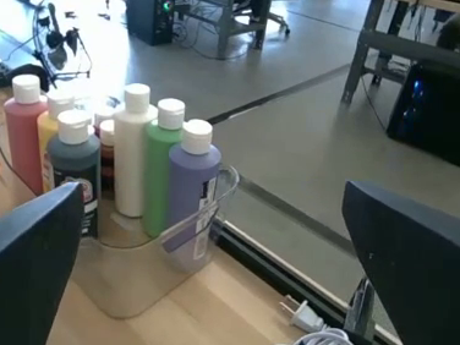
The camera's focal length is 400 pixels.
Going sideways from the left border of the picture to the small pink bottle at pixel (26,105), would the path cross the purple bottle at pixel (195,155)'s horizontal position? no
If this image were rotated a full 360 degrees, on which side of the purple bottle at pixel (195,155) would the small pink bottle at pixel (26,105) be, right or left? left
